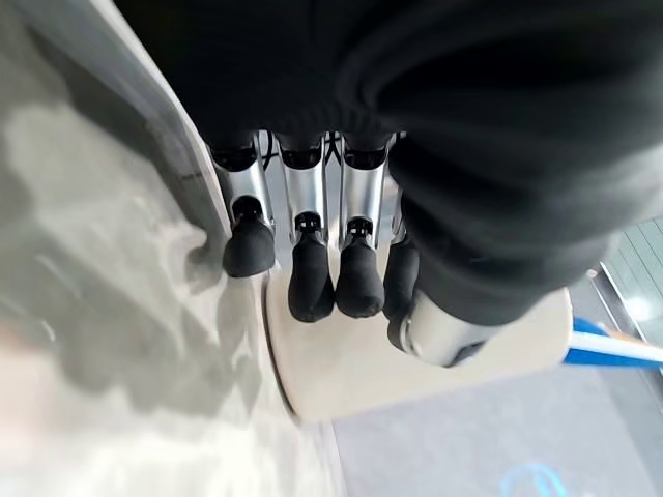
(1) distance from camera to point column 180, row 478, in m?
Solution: Approx. 0.08 m
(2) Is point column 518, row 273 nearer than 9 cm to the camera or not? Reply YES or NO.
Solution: YES
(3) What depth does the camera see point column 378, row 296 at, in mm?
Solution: Approx. 120 mm
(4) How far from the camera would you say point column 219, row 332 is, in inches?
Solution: Approx. 5 in
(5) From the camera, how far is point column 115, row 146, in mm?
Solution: Approx. 80 mm
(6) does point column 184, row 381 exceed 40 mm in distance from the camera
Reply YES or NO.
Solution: YES
